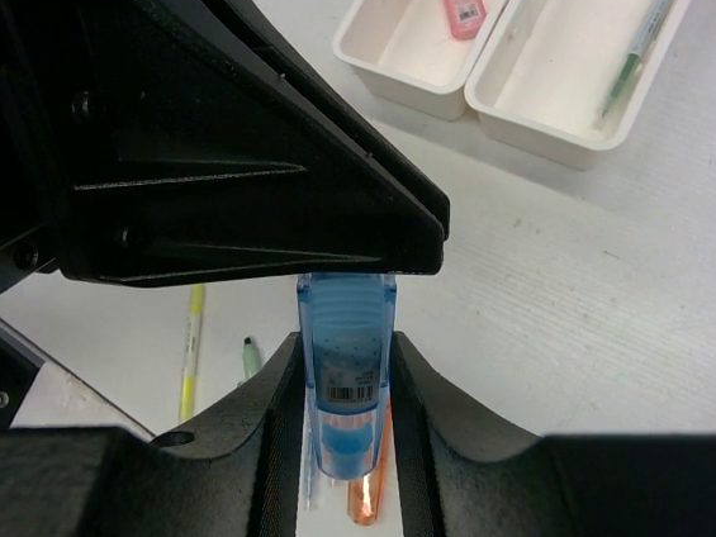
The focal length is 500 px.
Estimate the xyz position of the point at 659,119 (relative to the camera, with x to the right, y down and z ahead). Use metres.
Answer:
(0.204, -0.100, 0.336)

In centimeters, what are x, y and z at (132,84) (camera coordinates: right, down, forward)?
(-4.5, -3.7, 9.9)

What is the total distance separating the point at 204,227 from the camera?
114 mm

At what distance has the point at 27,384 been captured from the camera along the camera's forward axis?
0.413m

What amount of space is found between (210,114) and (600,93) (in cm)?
32.6

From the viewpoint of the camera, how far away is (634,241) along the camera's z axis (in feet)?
1.068

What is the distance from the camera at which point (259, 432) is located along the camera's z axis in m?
0.081

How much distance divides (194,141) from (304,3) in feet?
1.249

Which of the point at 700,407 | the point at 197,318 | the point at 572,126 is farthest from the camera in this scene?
the point at 197,318

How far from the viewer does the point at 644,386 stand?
30.8cm

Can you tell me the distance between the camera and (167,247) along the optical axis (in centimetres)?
11.6

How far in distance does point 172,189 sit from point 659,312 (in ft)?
1.025

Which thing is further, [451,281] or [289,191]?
[451,281]

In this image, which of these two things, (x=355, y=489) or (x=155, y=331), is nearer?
(x=355, y=489)

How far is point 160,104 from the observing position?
10.1cm

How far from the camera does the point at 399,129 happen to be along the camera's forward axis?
0.382m

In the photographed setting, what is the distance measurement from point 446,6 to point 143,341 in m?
0.356
